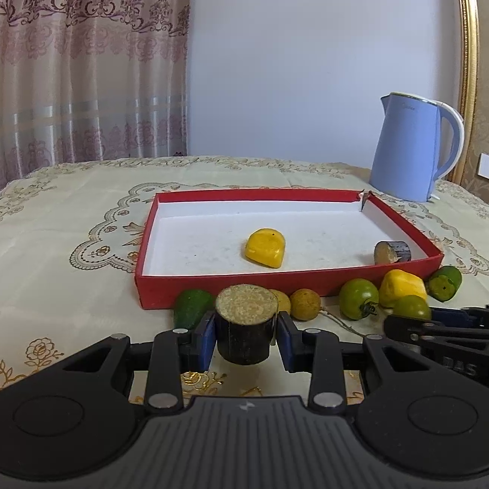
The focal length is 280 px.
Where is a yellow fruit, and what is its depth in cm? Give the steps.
Pixel: (306, 304)
Edge pixels: (304, 288), (306, 320)
Size in the image = √((306 - 304)² + (320 - 288)²) = 32 px
True size ≈ 2.5 cm
Distance from the camera = focal length × true size / size in the image = 280 × 2.5 / 32 = 21.9 cm
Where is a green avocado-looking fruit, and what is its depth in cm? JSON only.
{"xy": [444, 282], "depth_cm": 23.4}
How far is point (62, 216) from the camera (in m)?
0.36
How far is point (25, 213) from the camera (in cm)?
36.7
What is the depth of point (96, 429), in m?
0.05
